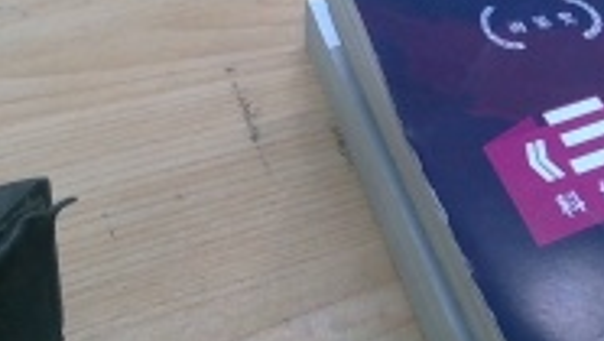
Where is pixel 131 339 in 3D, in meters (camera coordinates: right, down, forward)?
(-0.037, 0.037, 0.151)

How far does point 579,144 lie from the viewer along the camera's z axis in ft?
0.512

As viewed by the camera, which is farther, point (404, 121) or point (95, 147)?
point (95, 147)

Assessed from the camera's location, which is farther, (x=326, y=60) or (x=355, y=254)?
(x=326, y=60)

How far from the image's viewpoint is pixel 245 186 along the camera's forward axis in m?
0.176

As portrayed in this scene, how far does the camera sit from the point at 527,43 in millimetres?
173

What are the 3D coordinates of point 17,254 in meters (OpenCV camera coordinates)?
(-0.033, 0.010, 0.081)

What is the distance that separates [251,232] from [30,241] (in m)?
0.087

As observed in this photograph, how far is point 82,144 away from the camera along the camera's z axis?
0.185 m

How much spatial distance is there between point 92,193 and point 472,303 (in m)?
0.097

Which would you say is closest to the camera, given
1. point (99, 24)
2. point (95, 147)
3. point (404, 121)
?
point (404, 121)

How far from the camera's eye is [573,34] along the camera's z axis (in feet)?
0.580

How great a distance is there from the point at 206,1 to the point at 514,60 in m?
0.099

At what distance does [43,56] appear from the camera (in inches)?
8.12

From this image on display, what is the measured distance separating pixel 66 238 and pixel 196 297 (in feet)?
0.120

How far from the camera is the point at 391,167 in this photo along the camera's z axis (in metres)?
0.162

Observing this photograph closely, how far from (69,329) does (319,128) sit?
81 millimetres

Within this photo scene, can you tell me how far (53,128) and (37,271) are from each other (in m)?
0.111

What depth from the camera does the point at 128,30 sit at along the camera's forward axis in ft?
0.696

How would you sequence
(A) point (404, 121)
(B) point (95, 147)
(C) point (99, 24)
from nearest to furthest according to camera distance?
1. (A) point (404, 121)
2. (B) point (95, 147)
3. (C) point (99, 24)

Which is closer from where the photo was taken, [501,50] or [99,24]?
[501,50]

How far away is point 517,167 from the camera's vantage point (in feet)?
0.495

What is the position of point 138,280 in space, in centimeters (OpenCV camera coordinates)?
(-3.8, 2.5, 16.0)
